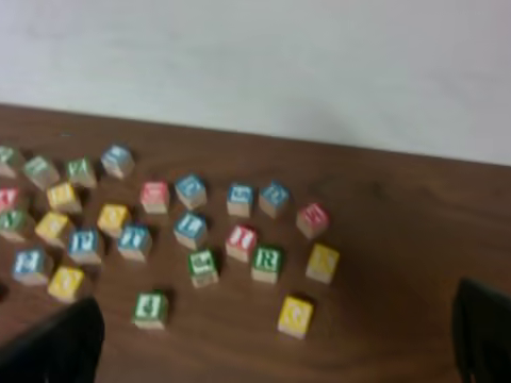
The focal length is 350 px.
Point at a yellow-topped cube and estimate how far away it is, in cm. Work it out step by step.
Pixel: (64, 202)
Edges: (59, 186), (67, 211)
Apparent size = sqrt((67 - 59)**2 + (211 - 186)**2) = 26 px
Actual size ~ 3.6 cm
Depth = focal length * actual size / apparent size = 350 * 3.6 / 26 = 48.5 cm
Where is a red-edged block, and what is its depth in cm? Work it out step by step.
Pixel: (242, 240)
Edges: (235, 256), (247, 228)
Apparent size = sqrt((247 - 235)**2 + (256 - 228)**2) = 30 px
Actual size ~ 3.8 cm
Depth = focal length * actual size / apparent size = 350 * 3.8 / 30 = 44.3 cm
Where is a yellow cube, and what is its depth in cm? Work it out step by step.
Pixel: (298, 309)
Edges: (289, 334), (301, 300)
Apparent size = sqrt((301 - 289)**2 + (334 - 300)**2) = 36 px
Actual size ~ 3.7 cm
Depth = focal length * actual size / apparent size = 350 * 3.7 / 36 = 36.0 cm
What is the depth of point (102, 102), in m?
0.568
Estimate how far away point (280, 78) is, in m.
0.485
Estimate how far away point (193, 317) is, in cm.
39.9
